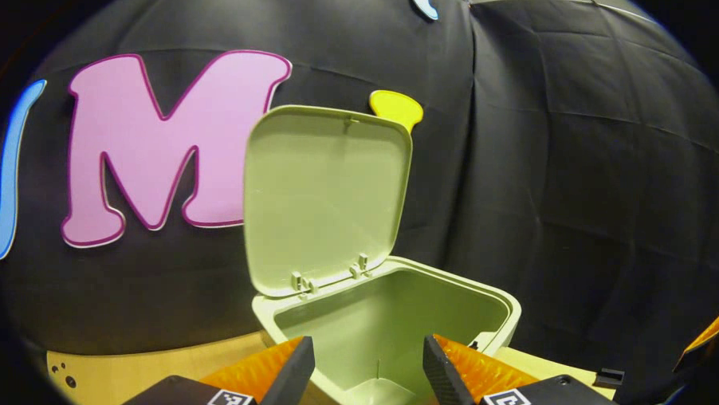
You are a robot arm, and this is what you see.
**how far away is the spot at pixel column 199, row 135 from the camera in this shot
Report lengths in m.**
0.287 meters.

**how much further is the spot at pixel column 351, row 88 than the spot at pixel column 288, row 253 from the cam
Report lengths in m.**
0.202 meters.

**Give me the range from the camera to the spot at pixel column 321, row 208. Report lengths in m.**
0.243 meters.

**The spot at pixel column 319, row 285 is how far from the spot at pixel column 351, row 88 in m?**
0.383 meters.

